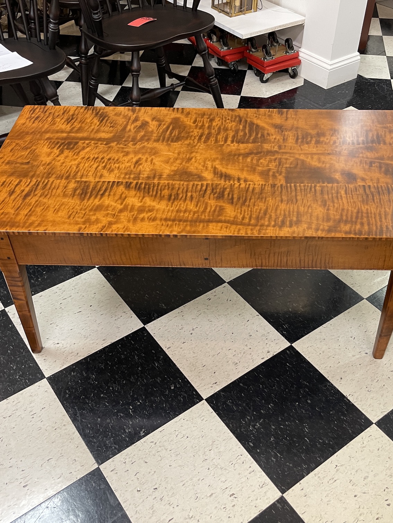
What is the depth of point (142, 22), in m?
2.238
